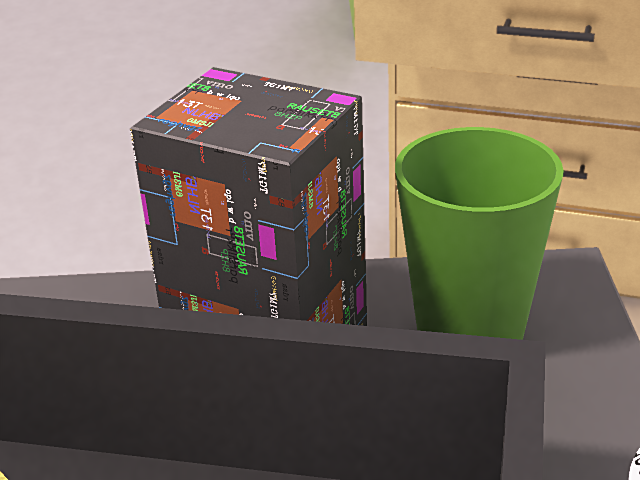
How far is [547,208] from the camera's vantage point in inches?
17.28

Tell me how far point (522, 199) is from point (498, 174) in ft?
0.054

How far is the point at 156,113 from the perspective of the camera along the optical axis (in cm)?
42.2

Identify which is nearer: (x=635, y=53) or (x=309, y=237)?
(x=309, y=237)

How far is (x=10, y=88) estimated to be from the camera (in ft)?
8.732

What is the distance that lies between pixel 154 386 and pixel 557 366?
0.188 m

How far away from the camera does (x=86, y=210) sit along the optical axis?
2.161m

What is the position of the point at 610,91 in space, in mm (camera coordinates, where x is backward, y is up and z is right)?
(-1632, 232, 455)

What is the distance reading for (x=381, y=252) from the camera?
199.0 cm

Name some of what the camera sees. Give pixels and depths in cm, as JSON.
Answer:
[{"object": "cup", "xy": [471, 245], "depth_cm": 43.7}]

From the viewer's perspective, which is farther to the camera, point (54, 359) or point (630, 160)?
point (630, 160)

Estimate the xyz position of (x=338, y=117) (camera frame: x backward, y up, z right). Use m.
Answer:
(-0.414, 0.049, 0.007)

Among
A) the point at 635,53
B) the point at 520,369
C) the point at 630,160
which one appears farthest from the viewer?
the point at 630,160

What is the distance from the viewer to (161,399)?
42.1cm

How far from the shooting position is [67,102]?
2581mm

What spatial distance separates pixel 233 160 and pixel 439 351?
0.346ft

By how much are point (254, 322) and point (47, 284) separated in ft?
0.641

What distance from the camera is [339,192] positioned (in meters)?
0.431
